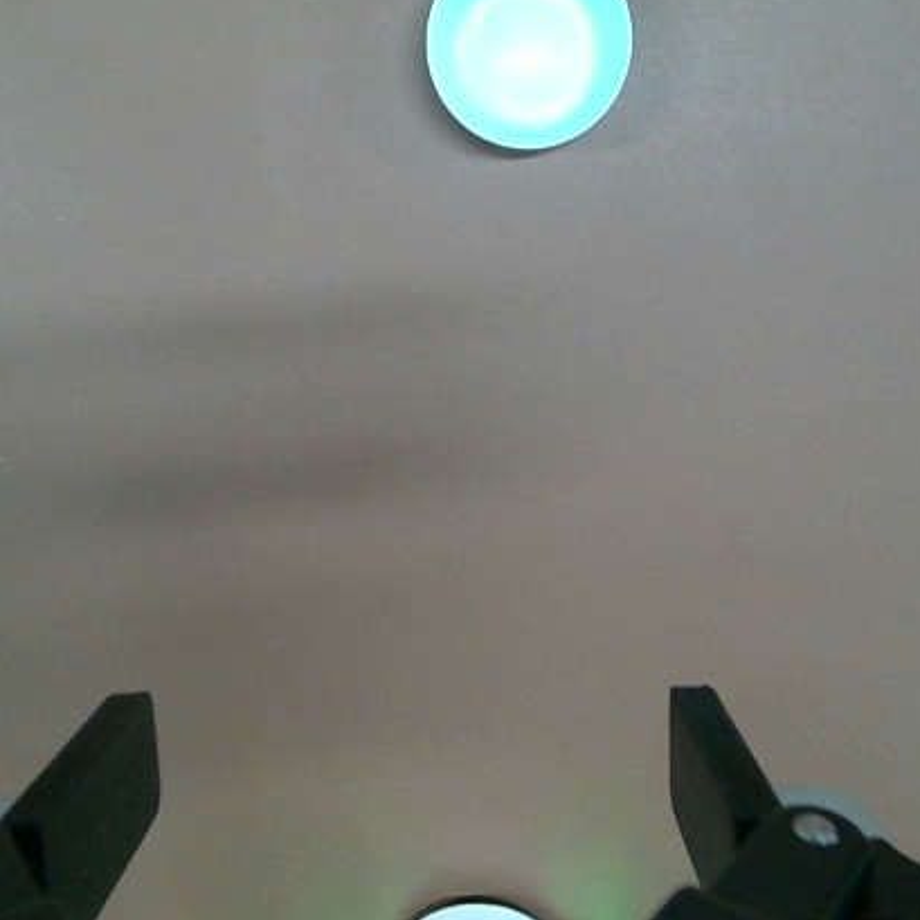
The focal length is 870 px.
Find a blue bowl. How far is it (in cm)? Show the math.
Location: (527, 28)
Edge pixels: (426, 41), (630, 41)
Size in pixels = 630 - 426 = 204 px
Physical size ≈ 12.5 cm
Depth = focal length × physical size / size in pixels = 870 × 12.5 / 204 = 53.3 cm
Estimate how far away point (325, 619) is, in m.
0.632
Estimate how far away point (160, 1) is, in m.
0.545
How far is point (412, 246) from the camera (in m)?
0.576
